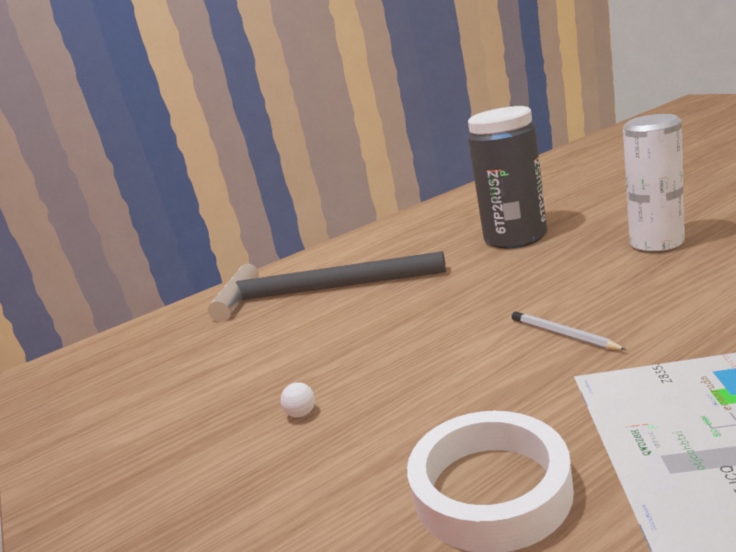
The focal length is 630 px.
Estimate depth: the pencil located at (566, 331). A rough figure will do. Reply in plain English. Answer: In this image, the depth of the pencil located at (566, 331) is roughly 541 mm.
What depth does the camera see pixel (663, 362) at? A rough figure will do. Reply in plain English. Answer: Relative to the camera, pixel (663, 362) sits at a depth of 482 mm.
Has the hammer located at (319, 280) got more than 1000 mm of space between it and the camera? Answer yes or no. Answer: No.
